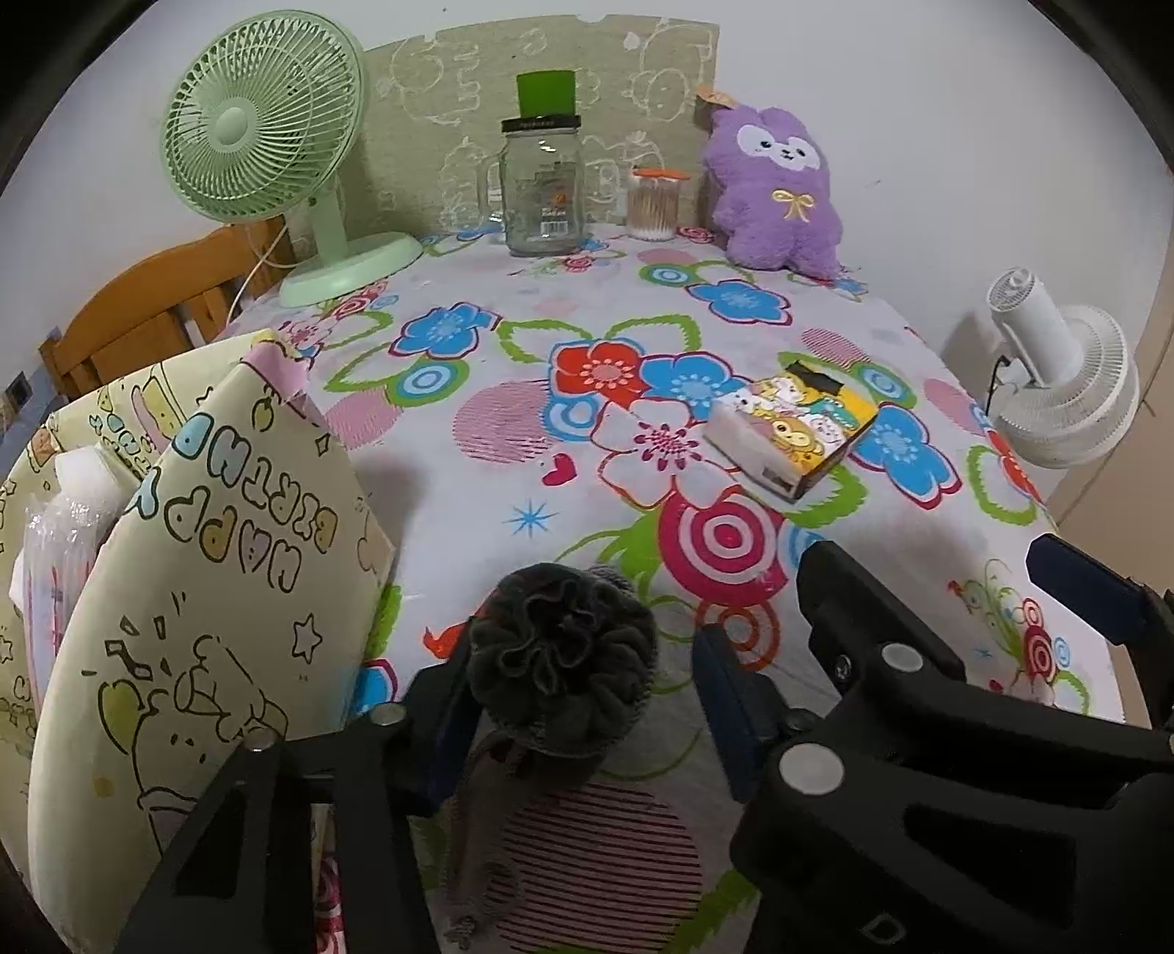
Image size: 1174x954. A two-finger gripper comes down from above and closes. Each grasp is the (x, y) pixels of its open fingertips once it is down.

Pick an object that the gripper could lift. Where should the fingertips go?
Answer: [[723, 390], [862, 503]]

